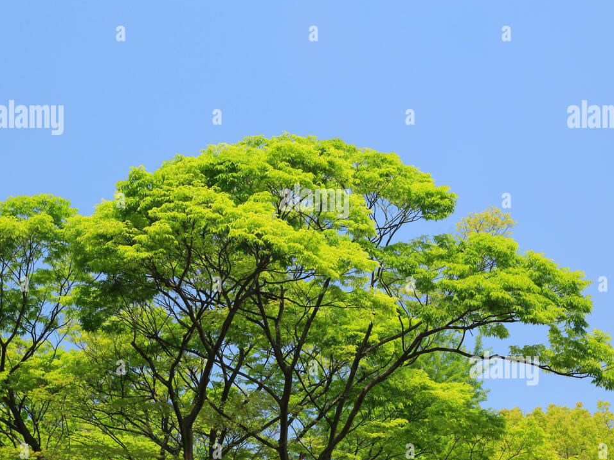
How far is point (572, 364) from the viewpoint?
1710 cm

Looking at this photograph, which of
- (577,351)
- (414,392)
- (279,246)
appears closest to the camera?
(279,246)

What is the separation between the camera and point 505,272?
1662cm

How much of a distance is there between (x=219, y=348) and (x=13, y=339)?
370 inches

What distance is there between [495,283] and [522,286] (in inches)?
23.6

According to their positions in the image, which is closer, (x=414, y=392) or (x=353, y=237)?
(x=353, y=237)

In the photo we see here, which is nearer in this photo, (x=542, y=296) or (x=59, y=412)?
(x=542, y=296)

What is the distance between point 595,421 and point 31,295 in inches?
1296

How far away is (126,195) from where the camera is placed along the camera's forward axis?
17501 millimetres

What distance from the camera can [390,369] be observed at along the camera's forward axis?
60.9 feet

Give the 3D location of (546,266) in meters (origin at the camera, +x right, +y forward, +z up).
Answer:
(5.81, 17.33, -0.90)

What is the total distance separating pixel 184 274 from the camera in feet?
54.9

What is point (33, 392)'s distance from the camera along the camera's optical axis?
20.8 m

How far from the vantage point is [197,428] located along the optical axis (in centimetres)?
2060

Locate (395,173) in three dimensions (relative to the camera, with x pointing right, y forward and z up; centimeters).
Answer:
(241, 1943, 155)

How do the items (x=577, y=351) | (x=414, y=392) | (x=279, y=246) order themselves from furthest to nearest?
(x=414, y=392)
(x=577, y=351)
(x=279, y=246)

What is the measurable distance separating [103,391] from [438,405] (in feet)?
32.5

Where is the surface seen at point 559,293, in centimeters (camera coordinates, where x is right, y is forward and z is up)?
(615, 1734, -154)

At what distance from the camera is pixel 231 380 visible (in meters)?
21.0

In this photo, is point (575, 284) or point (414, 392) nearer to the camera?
point (575, 284)

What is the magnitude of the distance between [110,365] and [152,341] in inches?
52.6

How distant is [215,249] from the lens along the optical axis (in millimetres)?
16585

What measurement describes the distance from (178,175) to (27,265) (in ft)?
27.6
